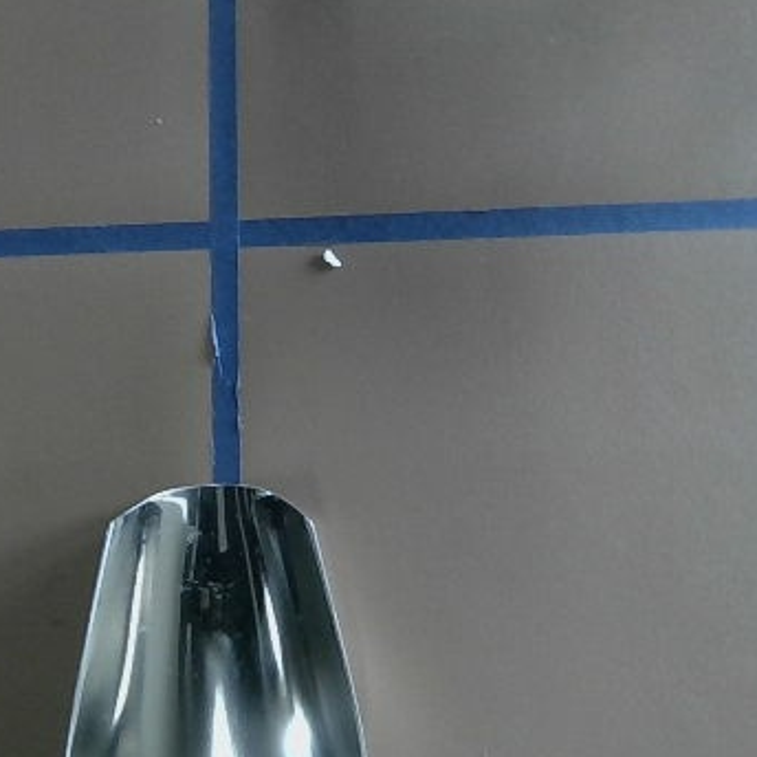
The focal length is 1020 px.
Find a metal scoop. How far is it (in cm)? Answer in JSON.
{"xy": [214, 755], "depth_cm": 34.1}
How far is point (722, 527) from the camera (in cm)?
34.9
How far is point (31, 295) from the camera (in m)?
0.371
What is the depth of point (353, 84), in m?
0.360
